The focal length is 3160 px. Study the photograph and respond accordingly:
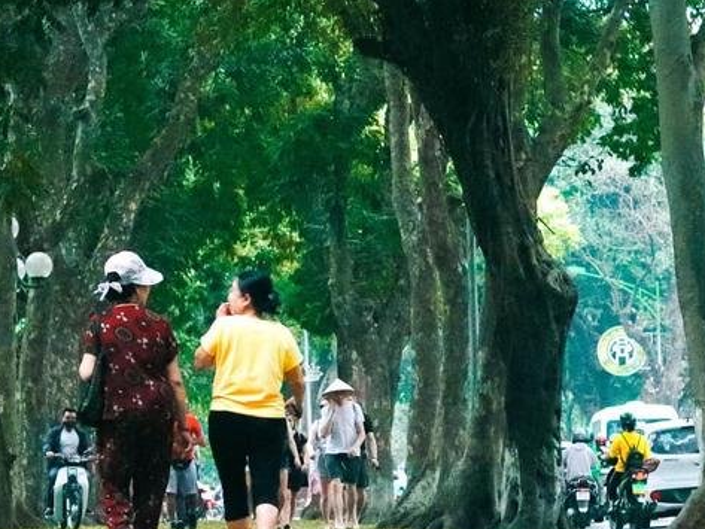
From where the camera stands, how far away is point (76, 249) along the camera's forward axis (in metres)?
40.0

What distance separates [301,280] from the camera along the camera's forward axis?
53772 millimetres

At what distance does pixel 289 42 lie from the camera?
153 feet

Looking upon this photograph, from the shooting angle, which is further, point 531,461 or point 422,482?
point 422,482

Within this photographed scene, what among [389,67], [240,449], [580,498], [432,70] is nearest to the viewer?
[240,449]

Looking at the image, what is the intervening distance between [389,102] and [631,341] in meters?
32.9

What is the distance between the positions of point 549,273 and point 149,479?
14373 mm

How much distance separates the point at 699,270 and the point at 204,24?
12.4m

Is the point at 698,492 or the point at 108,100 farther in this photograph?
the point at 108,100

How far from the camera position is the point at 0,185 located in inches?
1378

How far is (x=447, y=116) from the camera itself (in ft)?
97.7

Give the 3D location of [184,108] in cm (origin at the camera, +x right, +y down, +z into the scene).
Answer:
(-208, -194, 3898)

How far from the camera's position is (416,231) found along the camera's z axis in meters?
41.6

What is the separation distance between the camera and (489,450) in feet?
106

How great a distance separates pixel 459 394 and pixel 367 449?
4.52 metres

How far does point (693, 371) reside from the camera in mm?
27771

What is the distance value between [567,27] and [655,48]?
14.6 m

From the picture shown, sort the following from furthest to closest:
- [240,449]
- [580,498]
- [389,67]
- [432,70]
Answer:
[580,498]
[389,67]
[432,70]
[240,449]

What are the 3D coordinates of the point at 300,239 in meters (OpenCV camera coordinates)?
(-0.88, -0.43, 53.30)

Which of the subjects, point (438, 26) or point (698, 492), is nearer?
point (698, 492)

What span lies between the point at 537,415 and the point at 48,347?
34.4ft

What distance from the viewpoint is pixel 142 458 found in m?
17.6

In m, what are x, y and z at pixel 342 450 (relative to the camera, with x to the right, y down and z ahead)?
(-0.13, 2.34, 39.60)
